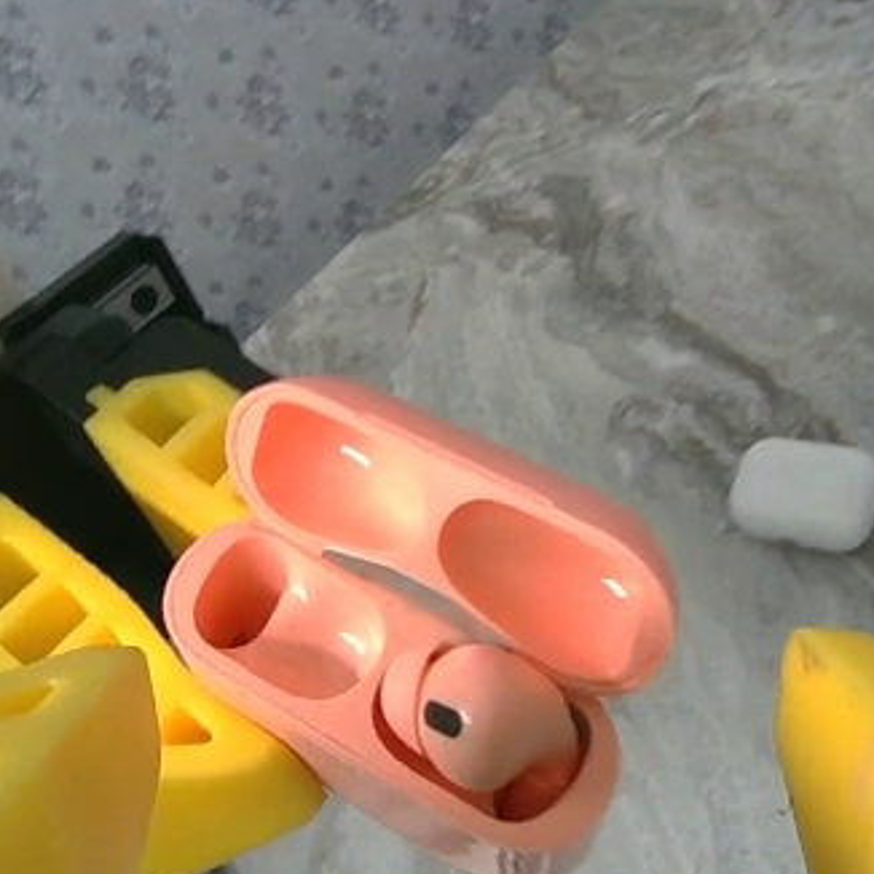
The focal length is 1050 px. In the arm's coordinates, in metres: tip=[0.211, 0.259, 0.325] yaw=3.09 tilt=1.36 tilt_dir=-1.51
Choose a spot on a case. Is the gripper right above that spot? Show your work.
Case: pixel (296, 617)
Where the gripper would land: (626, 844)
Offset right in the picture ≈ -0.034 m
Offset up in the picture ≈ 0.028 m
Picture right, in the arm's axes = (cos(yaw), sin(yaw)) = (cos(3.09), sin(3.09)) = (-0.999, 0.052)
Picture up, in the arm's axes = (-sin(yaw), cos(yaw)) = (-0.052, -0.999)
Move = offset right * picture right + offset up * picture up = -0.034 * (-0.999, 0.052) + 0.028 * (-0.052, -0.999) = (0.033, -0.030) m
Goal = tip + move = (0.211, 0.259) + (0.033, -0.030) = (0.244, 0.229) m
Length of the move = sqrt(0.033^2 + (-0.030)^2) = 0.045 m
Lined up (within 0.02 m)? 0.045 >= 0.02, so no
